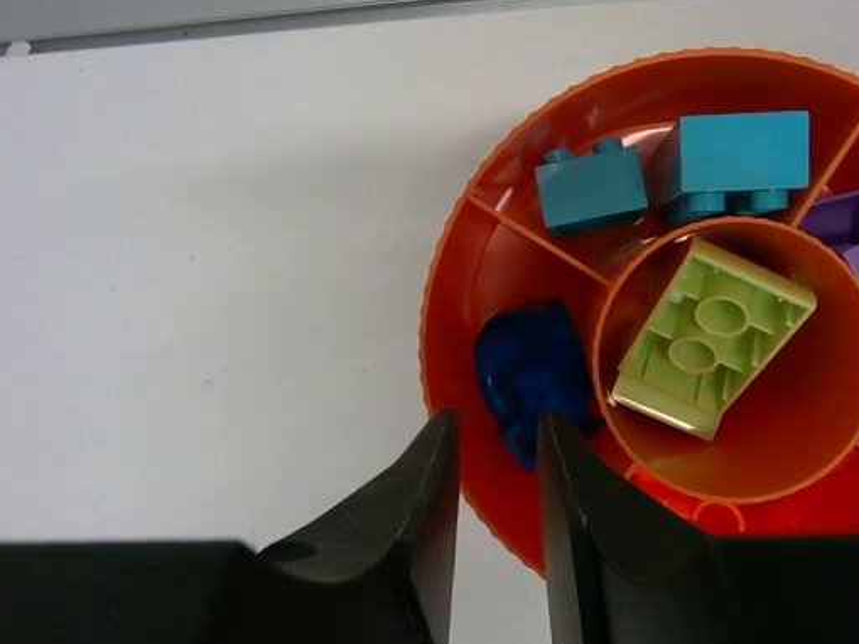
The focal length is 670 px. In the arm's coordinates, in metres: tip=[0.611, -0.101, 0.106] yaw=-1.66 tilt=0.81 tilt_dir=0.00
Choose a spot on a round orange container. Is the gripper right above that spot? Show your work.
Round orange container: pixel (804, 457)
Spot straight below the gripper: (517, 385)
Gap right in the image ~ 0.069 m
Gap up in the image ~ -0.008 m
Image right, in the arm's axes = (cos(yaw), sin(yaw)) = (cos(-1.66), sin(-1.66)) = (-0.089, -0.996)
Image up, in the arm's axes = (-sin(yaw), cos(yaw)) = (0.996, -0.089)
Move = gap right * image right + gap up * image up = 0.069 * (-0.089, -0.996) + (-0.008) * (0.996, -0.089) = (-0.014, -0.068) m
Goal = tip + move = (0.611, -0.101) + (-0.014, -0.068) = (0.597, -0.169) m
Length of the move = sqrt((-0.014)**2 + (-0.068)**2) = 0.069 m
Lined up (within 0.02 m)? 0.069 >= 0.02, so no
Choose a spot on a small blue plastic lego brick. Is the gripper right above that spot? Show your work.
Small blue plastic lego brick: pixel (593, 191)
Spot straight below the gripper: (517, 385)
Gap right in the image ~ 0.024 m
Gap up in the image ~ 0.059 m
Image right, in the arm's axes = (cos(yaw), sin(yaw)) = (cos(-1.66), sin(-1.66)) = (-0.089, -0.996)
Image up, in the arm's axes = (-sin(yaw), cos(yaw)) = (0.996, -0.089)
Move = gap right * image right + gap up * image up = 0.024 * (-0.089, -0.996) + 0.059 * (0.996, -0.089) = (0.057, -0.029) m
Goal = tip + move = (0.611, -0.101) + (0.057, -0.029) = (0.668, -0.130) m
Length of the move = sqrt(0.057**2 + (-0.029)**2) = 0.064 m
Lined up (within 0.02 m)? 0.064 >= 0.02, so no
